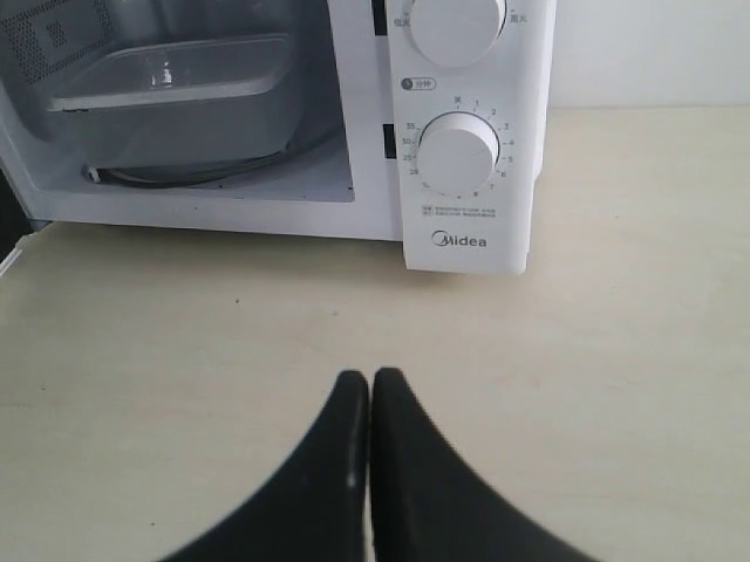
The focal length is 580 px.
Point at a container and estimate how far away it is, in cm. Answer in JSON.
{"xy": [191, 102], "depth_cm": 43.8}
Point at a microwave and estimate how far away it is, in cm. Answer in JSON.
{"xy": [373, 120], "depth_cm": 36.0}
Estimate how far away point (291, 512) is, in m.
0.068
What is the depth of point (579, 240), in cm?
44.5
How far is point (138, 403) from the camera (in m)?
0.357
